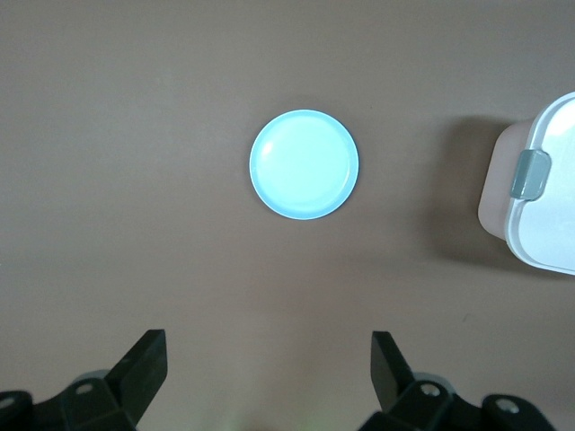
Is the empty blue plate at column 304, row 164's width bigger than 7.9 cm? yes
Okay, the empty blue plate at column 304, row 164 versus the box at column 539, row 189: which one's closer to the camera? the box
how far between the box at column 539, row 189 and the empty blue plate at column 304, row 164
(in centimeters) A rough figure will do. 34 cm
